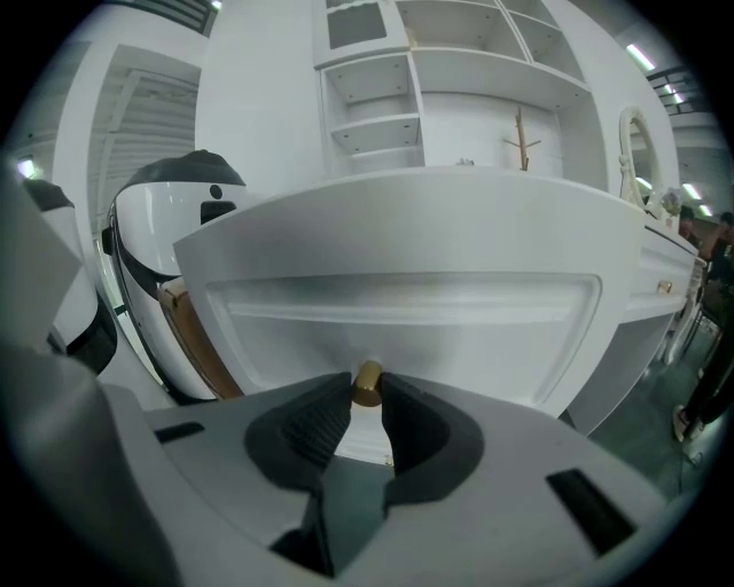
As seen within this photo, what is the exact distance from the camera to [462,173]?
6.1 cm

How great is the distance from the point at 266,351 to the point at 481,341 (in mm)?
159

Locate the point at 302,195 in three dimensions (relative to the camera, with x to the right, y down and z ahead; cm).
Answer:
(-3.3, -5.0, 7.9)

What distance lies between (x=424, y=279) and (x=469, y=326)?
0.136 feet

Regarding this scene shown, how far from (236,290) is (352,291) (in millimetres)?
93

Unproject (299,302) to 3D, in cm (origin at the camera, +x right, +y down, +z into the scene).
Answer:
(-4.3, 0.6, 10.6)

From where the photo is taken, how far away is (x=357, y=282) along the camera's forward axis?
0.097m

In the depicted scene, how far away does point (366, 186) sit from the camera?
7.3 cm

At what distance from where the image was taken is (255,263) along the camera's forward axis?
100 millimetres

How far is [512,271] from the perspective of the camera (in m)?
0.074

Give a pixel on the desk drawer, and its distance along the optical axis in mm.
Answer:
[401,304], 97 mm

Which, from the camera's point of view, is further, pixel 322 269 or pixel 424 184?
pixel 322 269

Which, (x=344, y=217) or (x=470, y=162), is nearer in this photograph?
(x=344, y=217)

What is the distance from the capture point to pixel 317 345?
0.373 feet

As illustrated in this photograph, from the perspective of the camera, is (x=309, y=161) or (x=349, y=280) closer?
(x=349, y=280)

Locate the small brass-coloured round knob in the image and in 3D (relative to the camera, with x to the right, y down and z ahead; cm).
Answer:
(367, 380), at (0.0, 5.5, 10.2)

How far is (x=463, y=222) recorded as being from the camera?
70mm

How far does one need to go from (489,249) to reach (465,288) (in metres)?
0.025

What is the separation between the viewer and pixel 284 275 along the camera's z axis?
99 millimetres
